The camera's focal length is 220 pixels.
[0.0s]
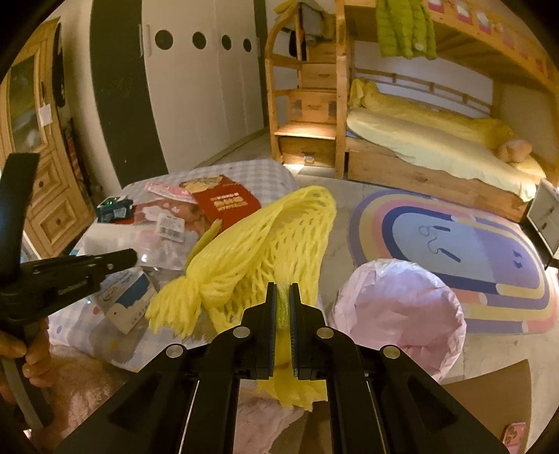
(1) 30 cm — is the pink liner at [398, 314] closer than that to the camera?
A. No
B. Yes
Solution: A.
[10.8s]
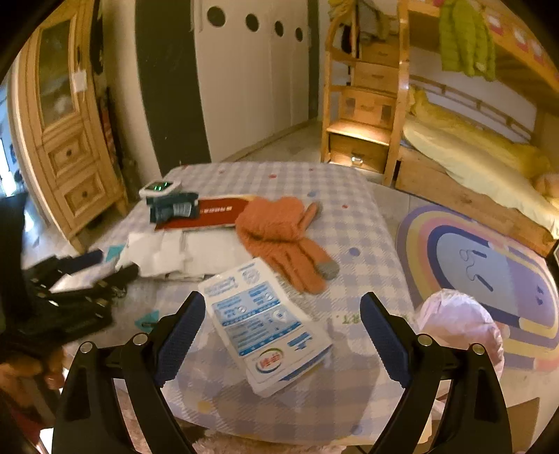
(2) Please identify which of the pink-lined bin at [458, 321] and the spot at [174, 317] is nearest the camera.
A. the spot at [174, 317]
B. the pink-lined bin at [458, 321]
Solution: A.
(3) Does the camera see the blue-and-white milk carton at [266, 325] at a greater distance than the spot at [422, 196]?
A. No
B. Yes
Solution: A.
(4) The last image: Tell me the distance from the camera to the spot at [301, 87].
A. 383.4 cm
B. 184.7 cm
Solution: B.
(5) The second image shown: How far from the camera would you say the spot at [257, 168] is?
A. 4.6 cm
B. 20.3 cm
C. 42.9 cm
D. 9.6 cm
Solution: C.
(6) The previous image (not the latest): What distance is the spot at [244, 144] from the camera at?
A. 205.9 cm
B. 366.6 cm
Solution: A.
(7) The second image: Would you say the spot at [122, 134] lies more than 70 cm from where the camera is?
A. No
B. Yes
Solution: B.
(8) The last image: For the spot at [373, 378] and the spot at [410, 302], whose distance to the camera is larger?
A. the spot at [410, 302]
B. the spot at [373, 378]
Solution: A.
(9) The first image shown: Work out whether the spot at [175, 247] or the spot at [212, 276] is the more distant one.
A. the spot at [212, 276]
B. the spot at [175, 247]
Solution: B.
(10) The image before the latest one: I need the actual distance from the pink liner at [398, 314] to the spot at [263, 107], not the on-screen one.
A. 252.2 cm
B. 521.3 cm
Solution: A.
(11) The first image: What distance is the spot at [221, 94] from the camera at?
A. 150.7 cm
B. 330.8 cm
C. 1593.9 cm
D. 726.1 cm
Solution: A.
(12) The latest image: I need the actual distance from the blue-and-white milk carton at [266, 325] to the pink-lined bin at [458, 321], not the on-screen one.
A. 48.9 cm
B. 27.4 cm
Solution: A.
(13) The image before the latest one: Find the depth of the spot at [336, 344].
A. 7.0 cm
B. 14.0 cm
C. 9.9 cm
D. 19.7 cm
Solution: A.
